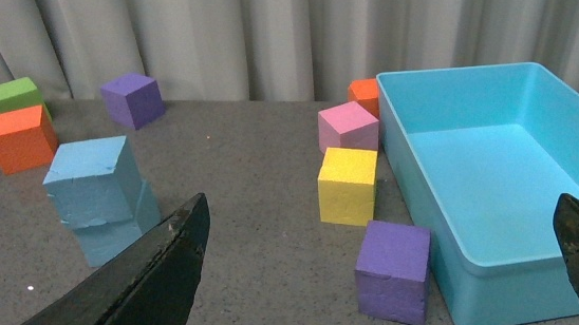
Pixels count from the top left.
What side-to-side motion aligns the claw with the purple cube at 393,263 in centimetres? Round it. -> It's 4cm right.
how far is the purple cube at 393,263 off the gripper line vertically in the hand cam
Use centimetres. Round it. -> Should be 22cm down.
If the gripper moves 35cm in the direction it points, is it still short of the purple cube at 393,263, or not? -> no
